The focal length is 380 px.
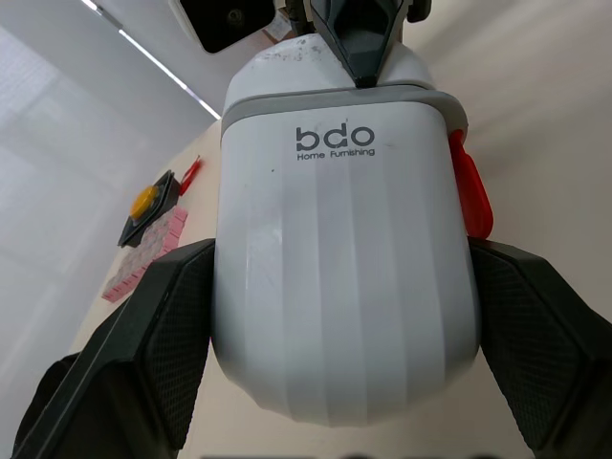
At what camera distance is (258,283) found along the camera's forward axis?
7.8 centimetres

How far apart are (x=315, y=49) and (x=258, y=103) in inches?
0.94

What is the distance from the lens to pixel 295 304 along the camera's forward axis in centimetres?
7.5

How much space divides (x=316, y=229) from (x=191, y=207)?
1.597ft

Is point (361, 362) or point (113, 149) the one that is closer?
point (361, 362)

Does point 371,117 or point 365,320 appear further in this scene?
point 371,117

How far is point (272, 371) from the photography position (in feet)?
0.239

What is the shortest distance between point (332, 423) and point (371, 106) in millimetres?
73

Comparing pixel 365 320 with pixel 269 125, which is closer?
pixel 365 320

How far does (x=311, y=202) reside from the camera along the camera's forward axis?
0.277 ft

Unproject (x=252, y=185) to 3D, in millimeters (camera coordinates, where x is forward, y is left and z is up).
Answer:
(90, 13, 10)

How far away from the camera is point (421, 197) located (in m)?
0.084

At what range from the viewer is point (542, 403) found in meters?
0.065

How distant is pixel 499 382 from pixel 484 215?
1.68 inches

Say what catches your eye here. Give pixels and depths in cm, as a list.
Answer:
- red latch [470, 186]: 10.5 cm

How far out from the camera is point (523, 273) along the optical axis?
7.1 centimetres

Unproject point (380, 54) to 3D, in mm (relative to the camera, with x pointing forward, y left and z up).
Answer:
(99, -19, 45)

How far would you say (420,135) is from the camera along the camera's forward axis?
92 millimetres
